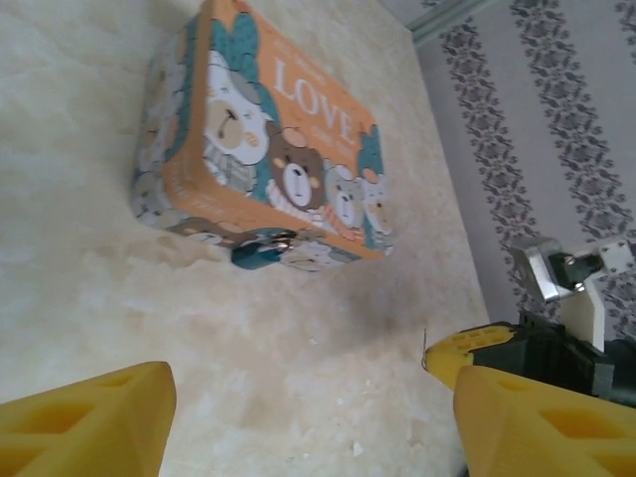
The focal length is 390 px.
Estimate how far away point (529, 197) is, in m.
0.708
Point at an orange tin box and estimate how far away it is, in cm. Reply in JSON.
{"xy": [256, 149], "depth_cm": 20.5}
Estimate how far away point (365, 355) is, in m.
0.363
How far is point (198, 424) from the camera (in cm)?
21.9
